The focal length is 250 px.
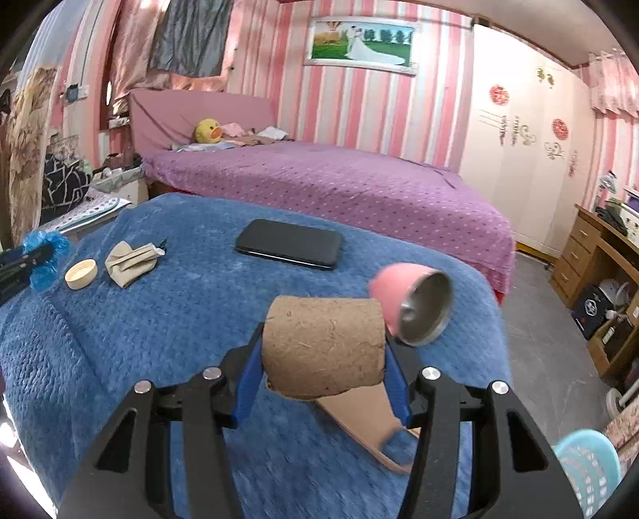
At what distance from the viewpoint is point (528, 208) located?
5.597 feet

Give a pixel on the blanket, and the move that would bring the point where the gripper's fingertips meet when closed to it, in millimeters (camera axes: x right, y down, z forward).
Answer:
(160, 327), offset (-167, 32, 81)

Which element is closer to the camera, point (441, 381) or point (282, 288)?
point (441, 381)

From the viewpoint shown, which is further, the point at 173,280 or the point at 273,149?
the point at 273,149

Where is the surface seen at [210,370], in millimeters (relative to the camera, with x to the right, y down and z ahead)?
(-38, 37, 73)

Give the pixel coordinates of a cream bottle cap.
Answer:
[81, 274]

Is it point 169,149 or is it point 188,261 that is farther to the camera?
point 169,149

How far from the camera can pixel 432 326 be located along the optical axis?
9.38 inches

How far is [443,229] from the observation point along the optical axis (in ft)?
2.754

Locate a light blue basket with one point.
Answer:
(587, 467)

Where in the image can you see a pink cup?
[411, 304]

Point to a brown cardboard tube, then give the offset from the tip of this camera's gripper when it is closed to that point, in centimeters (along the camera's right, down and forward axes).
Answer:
(324, 345), offset (0.1, -0.2, -3.1)

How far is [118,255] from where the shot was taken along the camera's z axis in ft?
0.852

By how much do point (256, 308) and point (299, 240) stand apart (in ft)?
0.443

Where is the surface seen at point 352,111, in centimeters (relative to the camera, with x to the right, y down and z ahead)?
(37.7, -172.7, 244.0)

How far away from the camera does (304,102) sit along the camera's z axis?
8.345 ft

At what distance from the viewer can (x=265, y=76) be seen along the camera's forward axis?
2.409m

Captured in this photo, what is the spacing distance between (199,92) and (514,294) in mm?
2899

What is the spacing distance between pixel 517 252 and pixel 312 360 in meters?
2.658

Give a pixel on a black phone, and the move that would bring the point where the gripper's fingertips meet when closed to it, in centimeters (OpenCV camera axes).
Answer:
(290, 244), offset (-4.4, -6.2, 22.2)

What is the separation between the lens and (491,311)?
276 millimetres

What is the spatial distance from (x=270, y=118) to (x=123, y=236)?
2927 millimetres

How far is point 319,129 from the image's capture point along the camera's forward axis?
2.666 metres
